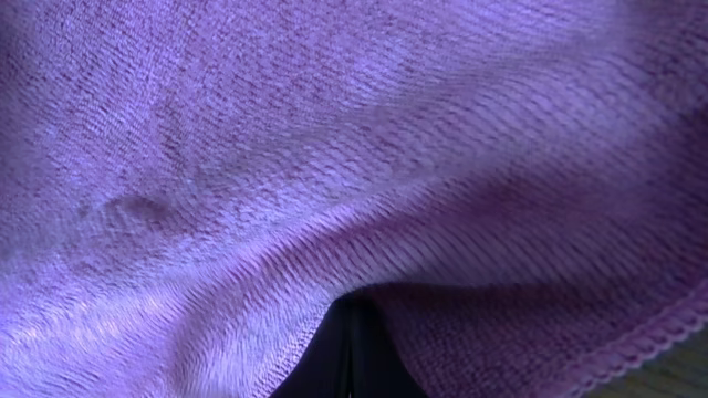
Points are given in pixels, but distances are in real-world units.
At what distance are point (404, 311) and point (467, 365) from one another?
2.0cm

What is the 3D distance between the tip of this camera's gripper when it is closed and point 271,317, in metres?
0.022

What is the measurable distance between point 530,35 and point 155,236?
11.4cm

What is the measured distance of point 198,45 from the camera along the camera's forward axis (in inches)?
4.08

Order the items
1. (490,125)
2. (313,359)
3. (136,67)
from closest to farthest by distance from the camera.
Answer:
(313,359)
(490,125)
(136,67)

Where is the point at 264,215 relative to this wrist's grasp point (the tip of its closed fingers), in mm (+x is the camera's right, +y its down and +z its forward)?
(-23, -30, 3)

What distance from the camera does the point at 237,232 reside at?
101 mm

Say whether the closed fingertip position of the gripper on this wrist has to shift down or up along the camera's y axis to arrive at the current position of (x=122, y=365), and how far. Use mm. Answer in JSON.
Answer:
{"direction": "down", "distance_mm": 21}

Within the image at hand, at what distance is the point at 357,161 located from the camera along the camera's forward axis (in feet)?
0.304

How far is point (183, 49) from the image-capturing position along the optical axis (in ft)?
0.345

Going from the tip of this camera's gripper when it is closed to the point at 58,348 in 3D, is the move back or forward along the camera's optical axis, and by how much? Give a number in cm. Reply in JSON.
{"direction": "forward", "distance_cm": 2.8}

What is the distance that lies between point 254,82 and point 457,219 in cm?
6.6

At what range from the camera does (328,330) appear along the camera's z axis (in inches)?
2.92

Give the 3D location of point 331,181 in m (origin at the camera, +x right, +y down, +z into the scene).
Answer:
(-0.005, -0.004, 0.094)

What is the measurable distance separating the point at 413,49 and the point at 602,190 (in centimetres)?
5.5

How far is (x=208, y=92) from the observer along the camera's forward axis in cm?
10.3

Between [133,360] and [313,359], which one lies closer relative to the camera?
[313,359]

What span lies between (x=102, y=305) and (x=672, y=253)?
0.157 meters

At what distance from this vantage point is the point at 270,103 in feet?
0.325

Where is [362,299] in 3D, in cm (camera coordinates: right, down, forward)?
(0.3, 2.5, 8.9)

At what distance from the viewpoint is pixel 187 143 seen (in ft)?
0.339

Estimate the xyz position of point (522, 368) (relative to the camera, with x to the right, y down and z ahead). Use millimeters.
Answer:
(42, 42, 88)

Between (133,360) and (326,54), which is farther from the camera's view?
(133,360)

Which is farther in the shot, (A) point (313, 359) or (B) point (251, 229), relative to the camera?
(B) point (251, 229)

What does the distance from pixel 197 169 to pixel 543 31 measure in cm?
9.5

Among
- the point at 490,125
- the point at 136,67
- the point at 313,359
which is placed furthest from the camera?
the point at 136,67

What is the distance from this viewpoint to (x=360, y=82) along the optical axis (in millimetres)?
93
